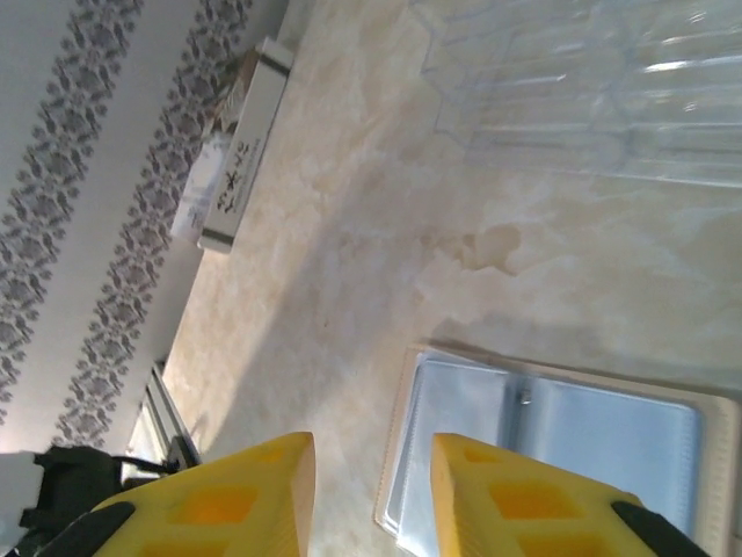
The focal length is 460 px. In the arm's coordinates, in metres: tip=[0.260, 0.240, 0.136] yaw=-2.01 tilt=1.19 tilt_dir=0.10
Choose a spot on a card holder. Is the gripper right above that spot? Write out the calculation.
Card holder: pixel (557, 453)
Spot straight below the gripper: (645, 477)
Error right in the image: about -0.032 m
Error up in the image: about 0.011 m
Image right, in the arm's axes = (cos(yaw), sin(yaw)) = (cos(-2.01), sin(-2.01)) = (-0.425, -0.905)
Image up, in the arm's axes = (-sin(yaw), cos(yaw)) = (0.905, -0.425)
Move = error right * image right + error up * image up = -0.032 * (-0.425, -0.905) + 0.011 * (0.905, -0.425) = (0.024, 0.024) m
Goal = tip + move = (0.260, 0.240) + (0.024, 0.024) = (0.284, 0.264) m
Distance to move = sqrt(0.024^2 + 0.024^2) = 0.034 m
Lined up (within 0.02 m)? 0.034 >= 0.02, so no
